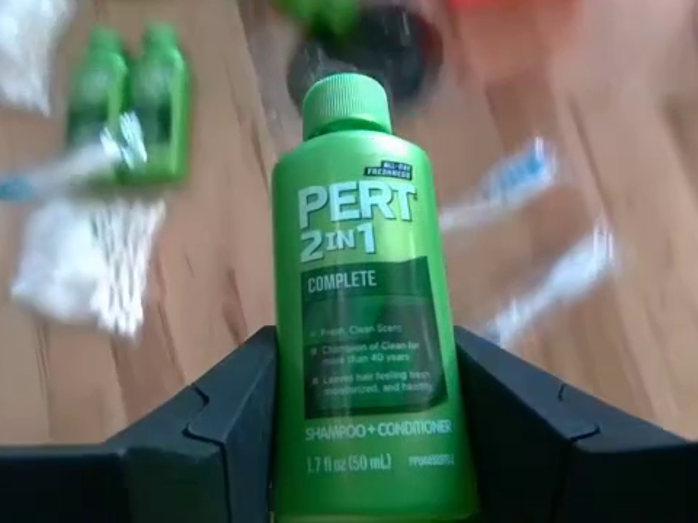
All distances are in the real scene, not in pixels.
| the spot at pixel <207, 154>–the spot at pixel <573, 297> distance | 23.3 cm |
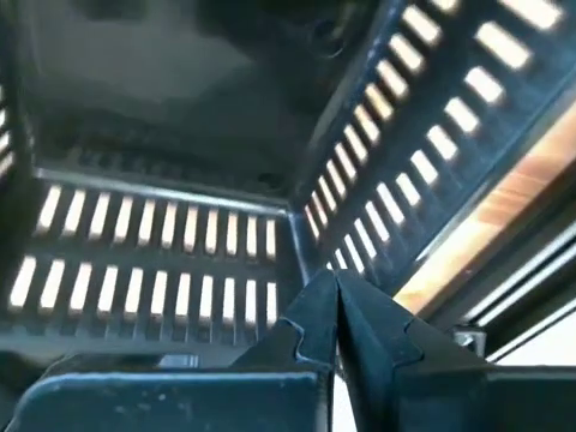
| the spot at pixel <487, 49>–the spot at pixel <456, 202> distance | 3.6 cm |
